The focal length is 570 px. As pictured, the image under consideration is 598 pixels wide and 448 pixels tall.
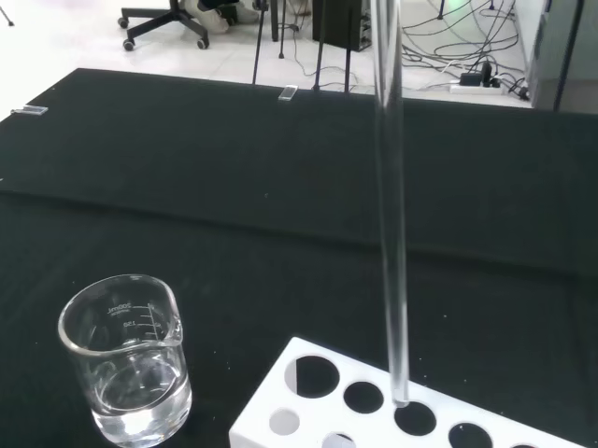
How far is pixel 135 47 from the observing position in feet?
9.825

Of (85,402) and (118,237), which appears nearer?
(85,402)

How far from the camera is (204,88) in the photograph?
33.17 inches

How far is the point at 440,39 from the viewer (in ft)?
10.085

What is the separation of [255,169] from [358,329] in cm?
26.7

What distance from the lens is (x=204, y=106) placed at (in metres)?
0.794

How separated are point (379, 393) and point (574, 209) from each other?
15.11 inches

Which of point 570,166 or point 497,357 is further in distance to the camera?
point 570,166

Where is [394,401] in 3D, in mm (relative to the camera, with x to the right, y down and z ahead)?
(49, 94, 305)

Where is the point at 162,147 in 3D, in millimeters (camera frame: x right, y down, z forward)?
(-171, -95, 703)

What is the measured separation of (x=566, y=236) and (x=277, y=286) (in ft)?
0.940

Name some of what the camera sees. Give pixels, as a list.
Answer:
- glass rod (390, 215)

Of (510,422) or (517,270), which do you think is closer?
(510,422)

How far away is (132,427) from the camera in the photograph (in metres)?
0.369

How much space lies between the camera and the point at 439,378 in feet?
1.401

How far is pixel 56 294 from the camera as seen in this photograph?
0.501 meters

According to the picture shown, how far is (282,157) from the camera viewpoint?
0.682 metres

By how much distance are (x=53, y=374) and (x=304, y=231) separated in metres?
0.256
